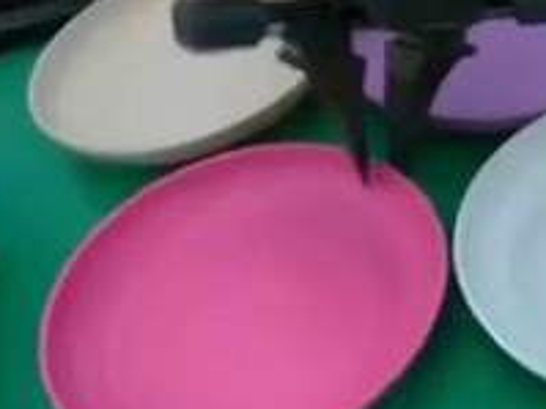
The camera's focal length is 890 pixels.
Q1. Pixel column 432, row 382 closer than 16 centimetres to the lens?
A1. nope

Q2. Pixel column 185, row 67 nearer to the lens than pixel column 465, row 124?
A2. nope

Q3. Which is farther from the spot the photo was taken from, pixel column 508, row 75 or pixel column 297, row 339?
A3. pixel column 508, row 75

